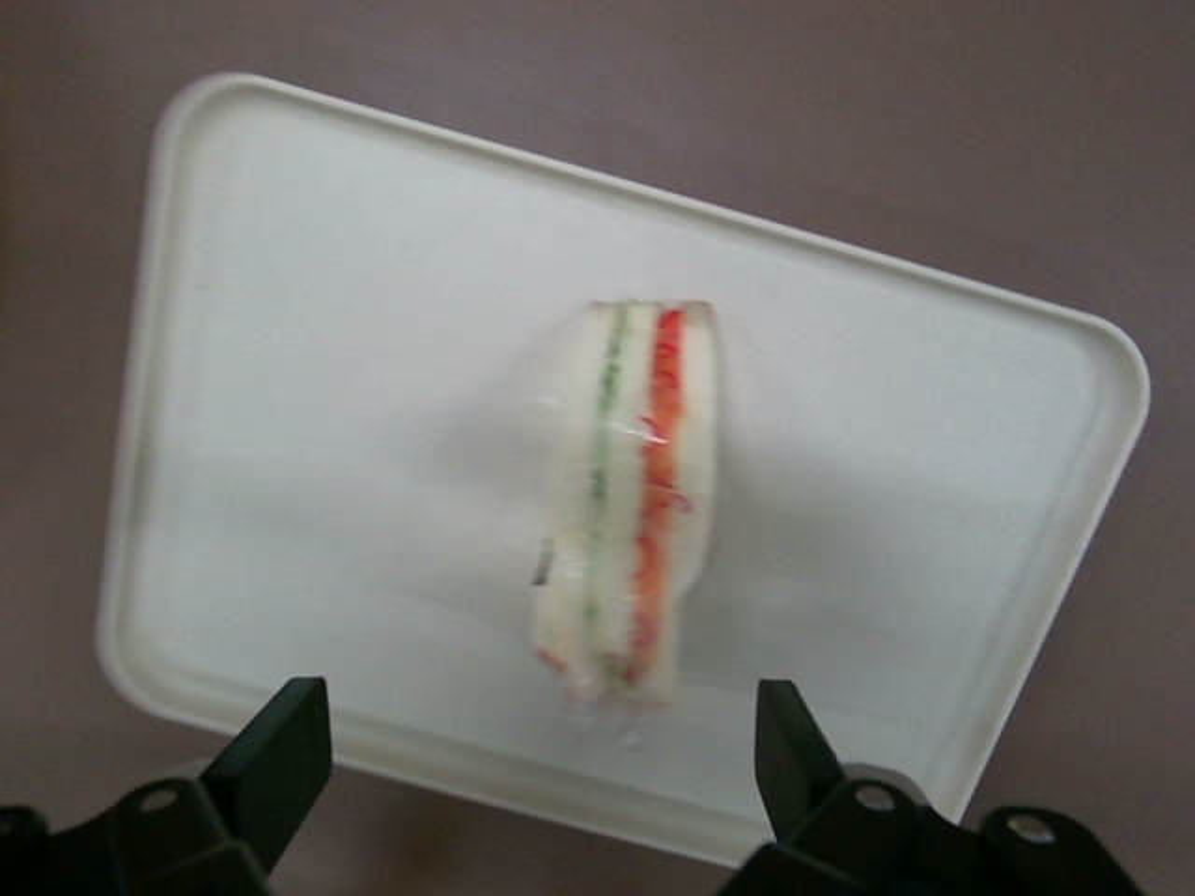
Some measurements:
Judged by actual dimensions rather than image size, the smaller of the sandwich @ x=626, y=504 and the tray @ x=320, y=374 is the sandwich.
The horizontal direction the tray @ x=320, y=374 must move in the image to reach the sandwich @ x=626, y=504 is right.
